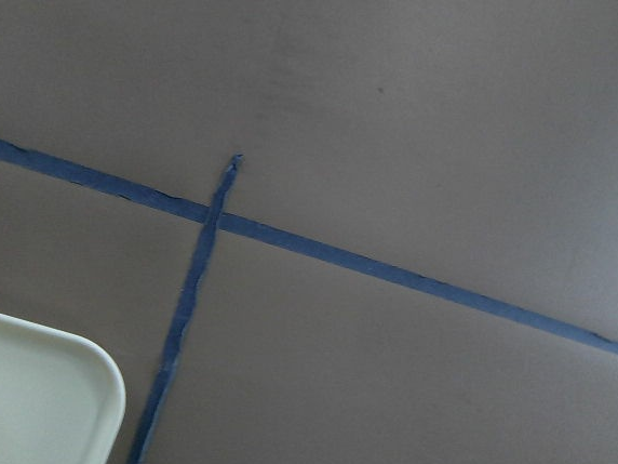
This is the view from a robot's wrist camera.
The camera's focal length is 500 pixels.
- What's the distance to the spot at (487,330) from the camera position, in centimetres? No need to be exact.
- 35 centimetres
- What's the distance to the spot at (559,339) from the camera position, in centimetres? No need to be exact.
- 38 centimetres
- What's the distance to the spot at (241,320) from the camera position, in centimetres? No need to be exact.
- 29 centimetres
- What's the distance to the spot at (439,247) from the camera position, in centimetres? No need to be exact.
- 34 centimetres
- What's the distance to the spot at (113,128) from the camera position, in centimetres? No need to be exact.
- 27 centimetres
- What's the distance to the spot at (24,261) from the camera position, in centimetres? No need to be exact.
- 24 centimetres
